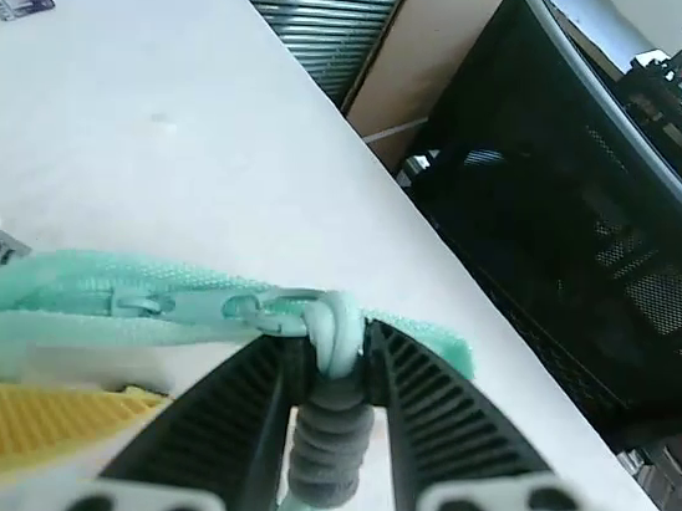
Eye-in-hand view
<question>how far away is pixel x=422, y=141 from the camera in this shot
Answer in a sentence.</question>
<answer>The range from the camera to pixel x=422, y=141 is 1649 millimetres.</answer>
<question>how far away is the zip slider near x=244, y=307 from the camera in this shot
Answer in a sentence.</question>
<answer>The range from the camera to the zip slider near x=244, y=307 is 138 millimetres.</answer>
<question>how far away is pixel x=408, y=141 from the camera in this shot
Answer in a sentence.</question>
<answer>The range from the camera to pixel x=408, y=141 is 1575 millimetres.</answer>
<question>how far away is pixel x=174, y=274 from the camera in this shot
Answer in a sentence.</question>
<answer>The range from the camera to pixel x=174, y=274 is 145 millimetres.</answer>
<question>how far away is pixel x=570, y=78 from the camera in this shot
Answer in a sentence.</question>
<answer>The range from the camera to pixel x=570, y=78 is 494 millimetres.</answer>
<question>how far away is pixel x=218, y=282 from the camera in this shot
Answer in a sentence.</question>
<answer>The range from the camera to pixel x=218, y=282 is 144 millimetres.</answer>
